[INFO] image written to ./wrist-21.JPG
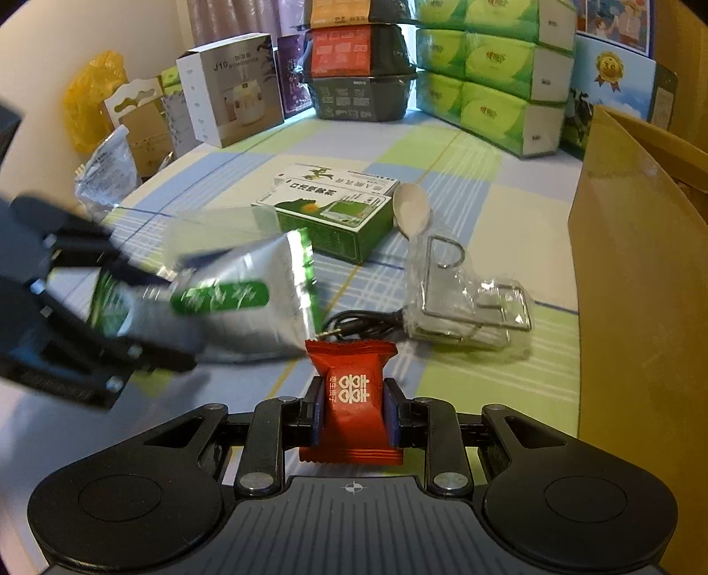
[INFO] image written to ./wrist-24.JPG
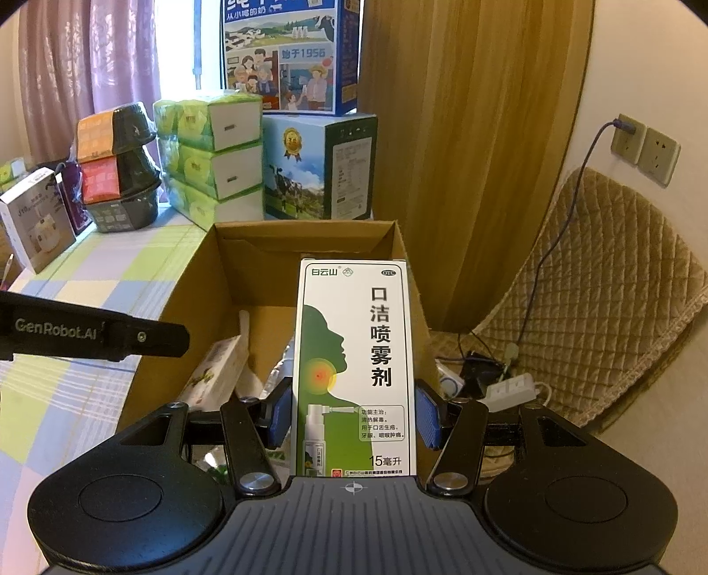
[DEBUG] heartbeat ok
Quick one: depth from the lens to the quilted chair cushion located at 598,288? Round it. 49 cm
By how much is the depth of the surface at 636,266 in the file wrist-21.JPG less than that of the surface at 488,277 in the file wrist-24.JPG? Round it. 75 cm
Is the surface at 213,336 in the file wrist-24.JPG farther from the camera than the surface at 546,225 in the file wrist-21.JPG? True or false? true
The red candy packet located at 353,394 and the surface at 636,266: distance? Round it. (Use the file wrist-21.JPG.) 14 cm
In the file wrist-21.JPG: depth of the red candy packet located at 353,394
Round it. 13 cm
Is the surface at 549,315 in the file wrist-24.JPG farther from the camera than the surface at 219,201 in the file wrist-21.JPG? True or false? true
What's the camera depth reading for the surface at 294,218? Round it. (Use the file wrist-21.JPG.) 26 cm
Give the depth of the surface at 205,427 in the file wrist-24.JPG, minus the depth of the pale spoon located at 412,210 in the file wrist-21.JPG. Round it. -20 cm
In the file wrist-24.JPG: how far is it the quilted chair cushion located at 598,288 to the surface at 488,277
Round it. 39 cm
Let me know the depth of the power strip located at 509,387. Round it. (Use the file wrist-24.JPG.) 62 cm
